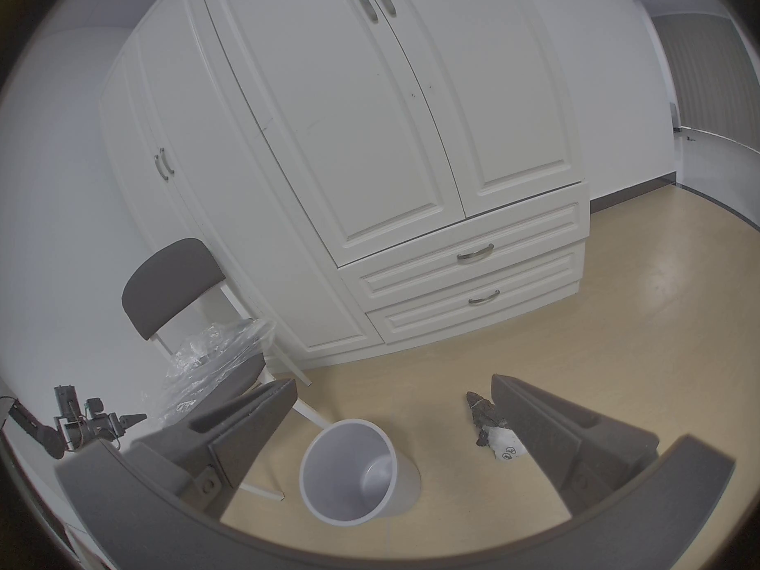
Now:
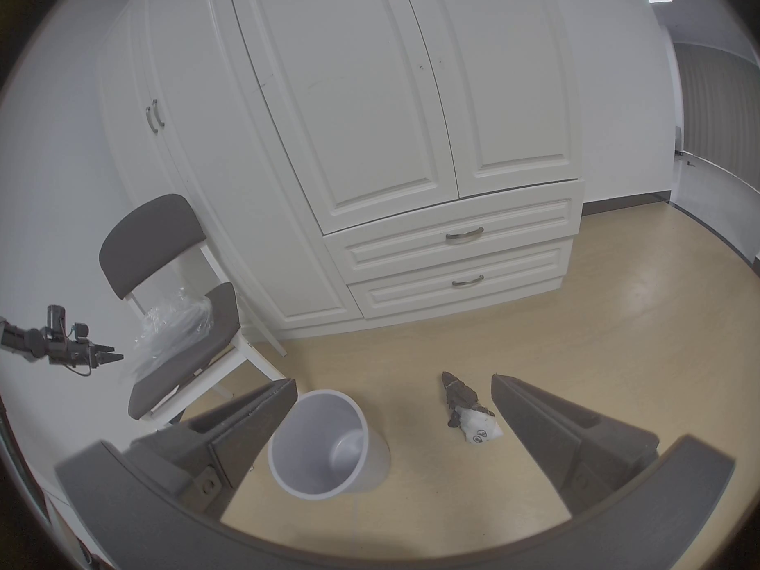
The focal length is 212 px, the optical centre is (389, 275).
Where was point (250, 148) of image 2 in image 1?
[259, 190]
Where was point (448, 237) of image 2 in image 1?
[459, 258]
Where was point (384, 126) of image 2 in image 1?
[385, 158]
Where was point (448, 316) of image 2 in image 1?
[469, 334]
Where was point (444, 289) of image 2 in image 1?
[461, 307]
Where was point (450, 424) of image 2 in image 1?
[478, 443]
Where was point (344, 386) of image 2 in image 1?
[370, 412]
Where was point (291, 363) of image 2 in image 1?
[316, 392]
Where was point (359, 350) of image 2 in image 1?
[382, 375]
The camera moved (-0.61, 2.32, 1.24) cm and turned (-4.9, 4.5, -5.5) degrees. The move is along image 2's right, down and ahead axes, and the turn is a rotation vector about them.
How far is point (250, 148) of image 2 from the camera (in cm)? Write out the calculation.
In image 1: (259, 190)
Lens distortion: too large to triangulate
Depth by eye: about 45.0 cm
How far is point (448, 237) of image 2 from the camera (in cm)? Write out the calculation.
In image 1: (459, 258)
Lens distortion: small
Corrected for the turn = (459, 258) rotated by (4.9, -4.5, 5.5) degrees = (444, 246)
Disparity in y = 246 - 237 = 9 px, too small to triangulate
Depth by eye: about 58.1 cm
